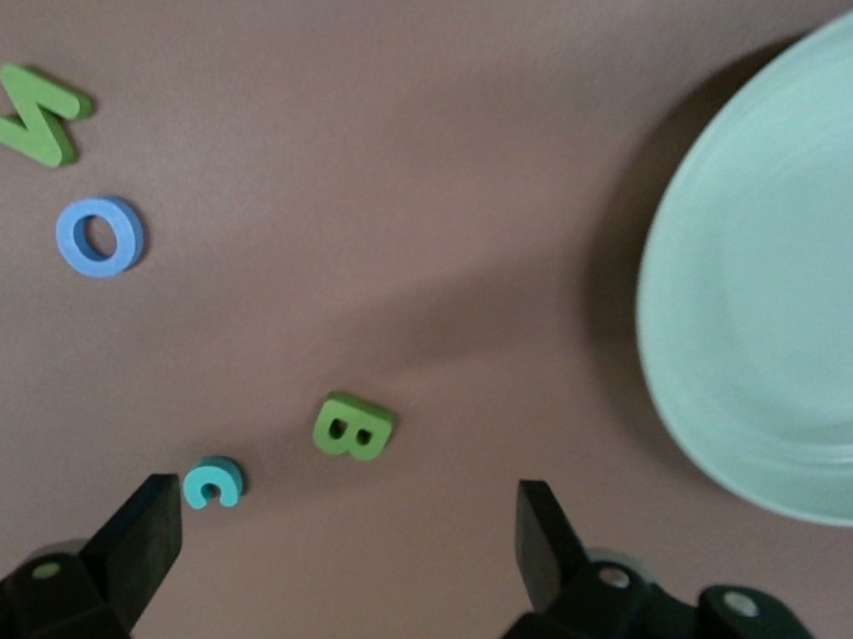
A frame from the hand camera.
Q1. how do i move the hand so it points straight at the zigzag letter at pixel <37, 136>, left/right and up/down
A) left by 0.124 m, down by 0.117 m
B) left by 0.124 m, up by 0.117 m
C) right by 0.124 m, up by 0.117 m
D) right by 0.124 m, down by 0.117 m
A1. B

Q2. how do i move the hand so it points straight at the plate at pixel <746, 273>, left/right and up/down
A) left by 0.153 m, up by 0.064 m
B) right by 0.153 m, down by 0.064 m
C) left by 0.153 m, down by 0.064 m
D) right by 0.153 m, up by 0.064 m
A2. D

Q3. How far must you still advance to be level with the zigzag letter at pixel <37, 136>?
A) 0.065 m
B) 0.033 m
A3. A

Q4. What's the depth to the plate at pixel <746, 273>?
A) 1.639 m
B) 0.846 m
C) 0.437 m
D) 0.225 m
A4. D

